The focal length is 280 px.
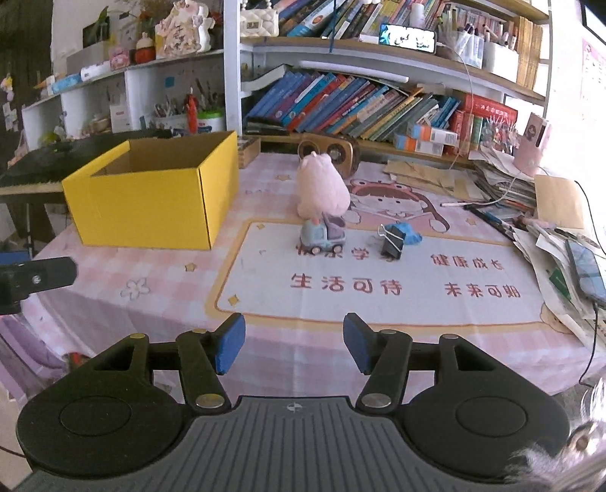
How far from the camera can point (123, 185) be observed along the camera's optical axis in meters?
0.311

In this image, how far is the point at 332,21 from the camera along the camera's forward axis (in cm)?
57.4

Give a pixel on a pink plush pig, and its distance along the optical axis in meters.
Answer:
(322, 189), 0.400 meters

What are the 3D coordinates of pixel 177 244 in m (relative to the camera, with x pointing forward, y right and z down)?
(0.366, -0.156, -0.010)

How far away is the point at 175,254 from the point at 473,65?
31.64 inches

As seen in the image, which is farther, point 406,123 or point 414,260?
point 406,123

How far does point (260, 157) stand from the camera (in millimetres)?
701

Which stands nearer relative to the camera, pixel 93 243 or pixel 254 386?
pixel 254 386

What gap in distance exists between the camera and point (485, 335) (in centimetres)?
25.7

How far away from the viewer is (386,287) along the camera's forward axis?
12.71 inches

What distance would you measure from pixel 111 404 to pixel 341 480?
0.052m

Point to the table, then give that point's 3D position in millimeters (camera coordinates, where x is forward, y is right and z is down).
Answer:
(159,303), at (292, -150, 58)

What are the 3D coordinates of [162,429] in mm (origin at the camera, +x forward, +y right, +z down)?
(45, -26, 36)

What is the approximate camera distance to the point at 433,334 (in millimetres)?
264

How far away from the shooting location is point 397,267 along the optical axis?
1.164 ft

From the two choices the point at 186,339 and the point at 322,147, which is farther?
the point at 322,147

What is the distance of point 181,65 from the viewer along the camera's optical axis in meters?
0.866

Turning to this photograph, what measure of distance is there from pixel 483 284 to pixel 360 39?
0.634m

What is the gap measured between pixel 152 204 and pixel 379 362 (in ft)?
1.112

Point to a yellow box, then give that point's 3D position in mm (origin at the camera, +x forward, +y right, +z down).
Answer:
[152, 201], at (325, -178, -64)
